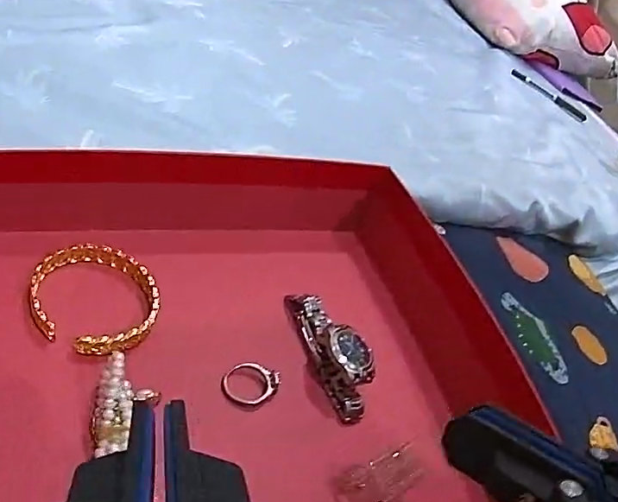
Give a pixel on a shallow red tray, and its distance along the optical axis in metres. (x=159, y=162), 0.237 metres
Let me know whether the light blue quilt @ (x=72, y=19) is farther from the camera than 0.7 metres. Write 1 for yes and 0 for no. 0
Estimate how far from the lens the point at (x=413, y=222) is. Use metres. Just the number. 0.283
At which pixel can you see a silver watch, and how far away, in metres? (x=336, y=356), 0.229 metres
